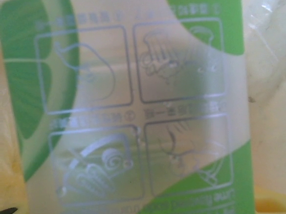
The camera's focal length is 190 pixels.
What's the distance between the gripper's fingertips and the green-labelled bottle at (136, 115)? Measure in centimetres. 5.4 cm from the fingertips.
